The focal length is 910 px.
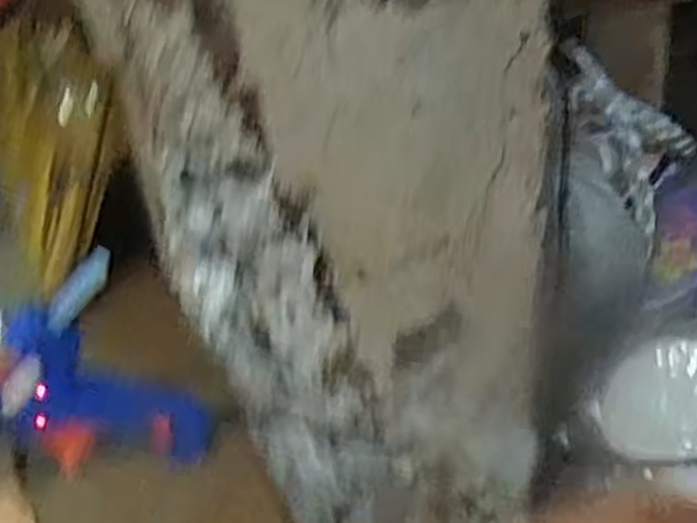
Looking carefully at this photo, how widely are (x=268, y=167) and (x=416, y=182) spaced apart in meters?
0.079

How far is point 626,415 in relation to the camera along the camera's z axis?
68.4 centimetres

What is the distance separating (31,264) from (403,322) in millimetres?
222

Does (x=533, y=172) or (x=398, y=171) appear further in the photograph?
(x=533, y=172)

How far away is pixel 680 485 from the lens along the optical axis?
71.1cm

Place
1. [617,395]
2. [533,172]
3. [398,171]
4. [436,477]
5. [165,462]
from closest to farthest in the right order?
[165,462] < [398,171] < [533,172] < [436,477] < [617,395]

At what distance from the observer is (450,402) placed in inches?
22.58

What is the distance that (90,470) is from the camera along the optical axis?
0.413 m

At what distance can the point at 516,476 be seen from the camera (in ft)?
2.111

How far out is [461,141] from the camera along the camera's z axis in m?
0.468

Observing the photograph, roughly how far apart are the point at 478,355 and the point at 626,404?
7.10 inches

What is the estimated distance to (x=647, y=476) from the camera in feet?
2.329

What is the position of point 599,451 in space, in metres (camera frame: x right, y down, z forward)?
(0.197, 0.148, 0.711)

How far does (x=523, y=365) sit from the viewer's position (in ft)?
1.952

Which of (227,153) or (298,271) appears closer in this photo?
(227,153)

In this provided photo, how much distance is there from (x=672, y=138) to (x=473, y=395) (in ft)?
1.080

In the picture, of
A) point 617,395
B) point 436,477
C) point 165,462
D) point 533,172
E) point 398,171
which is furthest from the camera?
point 617,395

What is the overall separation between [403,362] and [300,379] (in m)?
0.061

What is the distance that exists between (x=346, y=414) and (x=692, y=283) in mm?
354

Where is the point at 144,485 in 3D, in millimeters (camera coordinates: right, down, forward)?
(-90, 99, 412)

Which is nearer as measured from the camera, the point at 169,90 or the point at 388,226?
the point at 169,90

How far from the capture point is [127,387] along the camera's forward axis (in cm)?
41.7

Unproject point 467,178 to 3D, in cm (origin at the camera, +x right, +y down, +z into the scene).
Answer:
(6.4, -4.4, 48.3)
